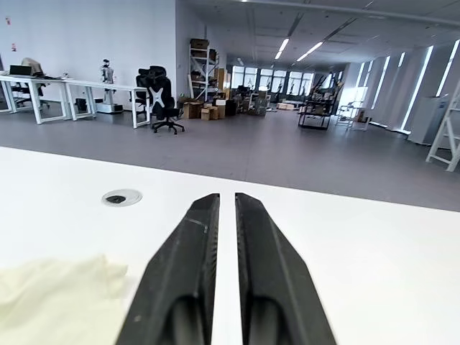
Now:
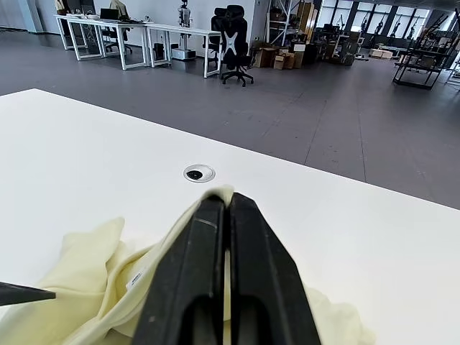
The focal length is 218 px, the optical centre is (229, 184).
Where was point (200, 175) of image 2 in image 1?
[123, 198]
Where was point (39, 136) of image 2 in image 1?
out of view
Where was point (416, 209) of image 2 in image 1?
[336, 202]
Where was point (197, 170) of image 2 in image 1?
[119, 195]
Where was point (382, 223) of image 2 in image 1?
[311, 216]
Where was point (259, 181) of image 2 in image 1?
[192, 197]
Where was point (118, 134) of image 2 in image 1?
[16, 169]
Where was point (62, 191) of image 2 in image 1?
out of view
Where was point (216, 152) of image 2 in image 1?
[143, 176]
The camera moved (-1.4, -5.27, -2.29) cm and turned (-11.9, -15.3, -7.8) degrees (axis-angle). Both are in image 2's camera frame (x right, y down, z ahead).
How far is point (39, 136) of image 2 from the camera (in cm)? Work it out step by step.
Match in image 1: out of view, so can't triangulate
Depth ~ 46.4 cm
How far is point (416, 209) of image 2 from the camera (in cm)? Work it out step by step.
Match in image 1: (336, 202)
Lens distortion: small
With the camera's turn undone = (336, 202) rotated by (11.9, 15.3, 7.8) degrees = (420, 177)
Parallax in y = 177 - 209 = -32 px
Pixels from centre = 177 - 184 = -7 px
Depth = (focal length * move down - pixels from centre * move ahead) / parallax = (218 * (-5.27) - (-7) * (-2.29)) / (-32) = (-1148.86 - 16.03) / (-32) = -1164.89 / (-32) = 36.4 cm
